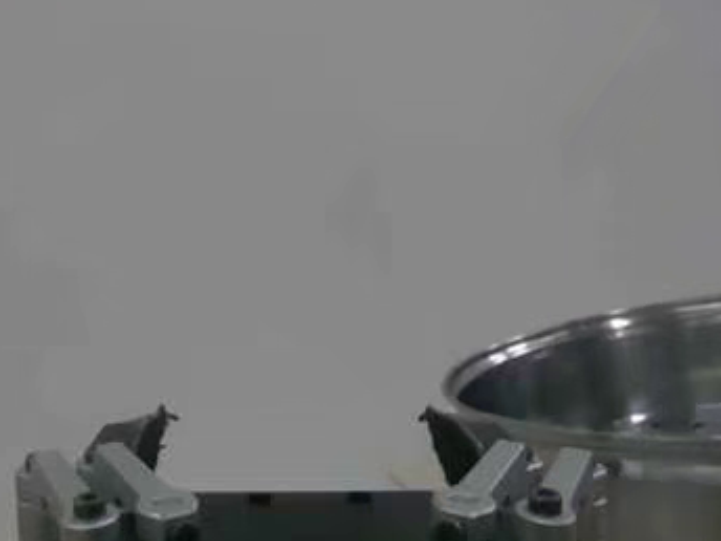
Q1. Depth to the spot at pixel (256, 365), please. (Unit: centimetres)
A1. 64.7 cm.

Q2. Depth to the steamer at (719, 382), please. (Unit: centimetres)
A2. 47.7 cm.

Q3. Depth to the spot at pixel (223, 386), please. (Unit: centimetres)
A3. 64.0 cm.

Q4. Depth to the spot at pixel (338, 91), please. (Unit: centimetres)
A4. 64.4 cm.

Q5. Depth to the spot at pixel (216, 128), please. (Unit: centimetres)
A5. 61.8 cm.

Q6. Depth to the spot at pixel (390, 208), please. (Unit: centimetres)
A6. 66.8 cm.

